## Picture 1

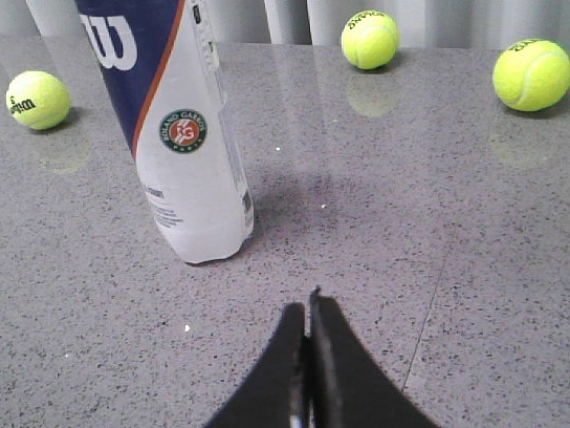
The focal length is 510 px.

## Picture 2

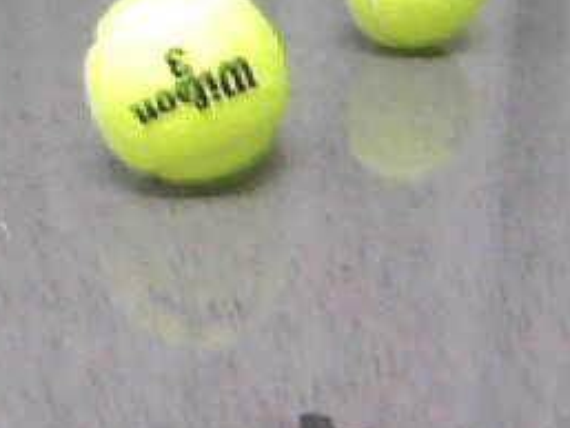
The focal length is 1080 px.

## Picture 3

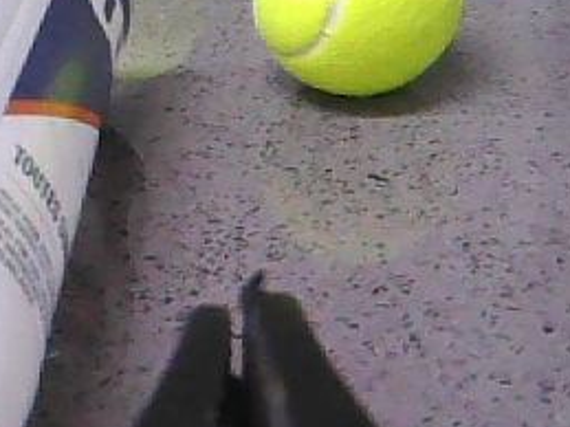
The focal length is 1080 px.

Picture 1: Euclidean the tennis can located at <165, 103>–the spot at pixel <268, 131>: 10 inches.
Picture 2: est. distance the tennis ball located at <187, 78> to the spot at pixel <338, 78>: 6 inches.
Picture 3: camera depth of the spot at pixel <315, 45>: 13 inches.
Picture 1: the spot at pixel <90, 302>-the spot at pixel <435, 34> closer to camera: The spot at pixel <90, 302>.
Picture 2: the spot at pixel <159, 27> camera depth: 14 inches.
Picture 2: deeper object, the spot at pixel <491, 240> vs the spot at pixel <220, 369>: The spot at pixel <491, 240>.
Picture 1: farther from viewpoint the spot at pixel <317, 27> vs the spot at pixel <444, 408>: The spot at pixel <317, 27>.
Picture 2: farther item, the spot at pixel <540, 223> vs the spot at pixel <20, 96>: The spot at pixel <20, 96>.
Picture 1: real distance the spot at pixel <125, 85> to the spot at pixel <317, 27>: 19 inches.
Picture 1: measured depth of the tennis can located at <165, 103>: 12 inches.
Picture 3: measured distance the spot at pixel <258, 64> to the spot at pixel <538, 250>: 5 inches.
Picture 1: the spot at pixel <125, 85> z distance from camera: 11 inches.
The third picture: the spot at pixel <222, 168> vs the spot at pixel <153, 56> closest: The spot at pixel <222, 168>.
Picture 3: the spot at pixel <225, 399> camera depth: 4 inches.
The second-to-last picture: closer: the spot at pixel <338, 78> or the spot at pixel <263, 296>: The spot at pixel <263, 296>.
